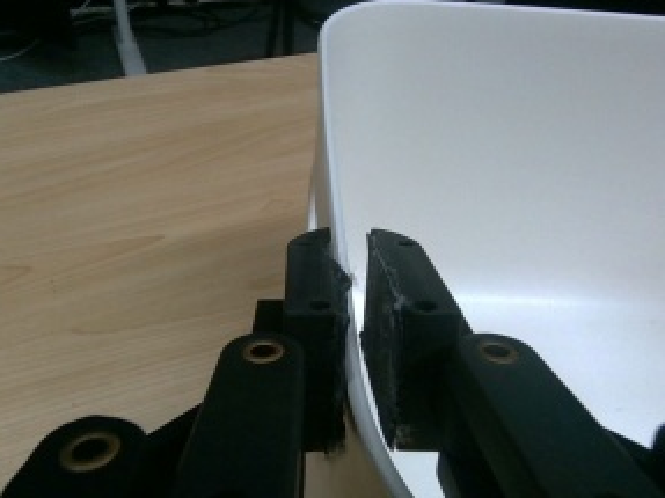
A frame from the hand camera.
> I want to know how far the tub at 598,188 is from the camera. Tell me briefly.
0.250 meters or so.
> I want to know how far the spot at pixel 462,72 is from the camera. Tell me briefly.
0.215 meters or so.
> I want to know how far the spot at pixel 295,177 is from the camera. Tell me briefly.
0.342 meters or so.
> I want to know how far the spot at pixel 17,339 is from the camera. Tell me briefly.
0.232 meters or so.
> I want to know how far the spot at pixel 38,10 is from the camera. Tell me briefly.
1.424 meters or so.
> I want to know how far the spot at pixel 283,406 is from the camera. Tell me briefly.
0.063 meters or so.
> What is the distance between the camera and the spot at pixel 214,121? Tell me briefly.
Approximately 0.381 meters.
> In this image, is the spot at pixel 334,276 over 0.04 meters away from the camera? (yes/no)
Yes.
